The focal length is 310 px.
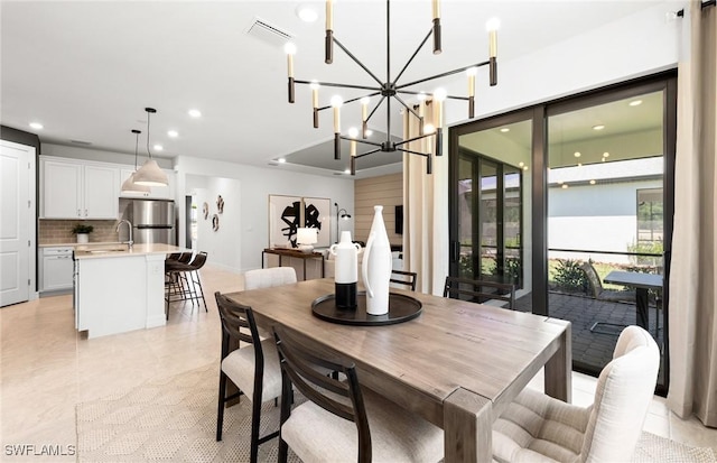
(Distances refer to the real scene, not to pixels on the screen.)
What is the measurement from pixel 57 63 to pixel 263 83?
1769mm

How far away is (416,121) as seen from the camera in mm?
3506

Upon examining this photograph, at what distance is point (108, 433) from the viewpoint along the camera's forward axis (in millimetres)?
1870

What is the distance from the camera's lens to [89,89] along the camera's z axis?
3.29 meters

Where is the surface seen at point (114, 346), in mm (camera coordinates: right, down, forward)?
(-2494, 1181, 3168)

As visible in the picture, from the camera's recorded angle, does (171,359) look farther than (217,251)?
No

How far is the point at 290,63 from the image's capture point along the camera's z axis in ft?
5.13

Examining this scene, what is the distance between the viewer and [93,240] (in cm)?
595

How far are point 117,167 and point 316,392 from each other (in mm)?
6824

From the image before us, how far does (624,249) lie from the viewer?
243 centimetres

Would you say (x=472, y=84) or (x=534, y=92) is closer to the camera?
(x=472, y=84)

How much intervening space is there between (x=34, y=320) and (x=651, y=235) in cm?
666

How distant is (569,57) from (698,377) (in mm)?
2398

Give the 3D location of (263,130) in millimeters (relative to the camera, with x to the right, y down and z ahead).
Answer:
(-1447, -1541, 4730)

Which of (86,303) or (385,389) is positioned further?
(86,303)

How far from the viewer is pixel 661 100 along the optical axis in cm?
223

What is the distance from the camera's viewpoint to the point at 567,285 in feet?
8.94

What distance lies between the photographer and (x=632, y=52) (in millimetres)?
2172

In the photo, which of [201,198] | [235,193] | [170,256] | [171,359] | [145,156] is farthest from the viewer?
[201,198]

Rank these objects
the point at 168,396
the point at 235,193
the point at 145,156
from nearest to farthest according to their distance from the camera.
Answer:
the point at 168,396 < the point at 145,156 < the point at 235,193

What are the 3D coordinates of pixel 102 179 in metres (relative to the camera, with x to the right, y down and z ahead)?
(-4.77, -0.96, 5.77)

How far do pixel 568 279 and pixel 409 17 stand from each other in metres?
2.49

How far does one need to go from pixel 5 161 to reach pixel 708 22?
775 centimetres
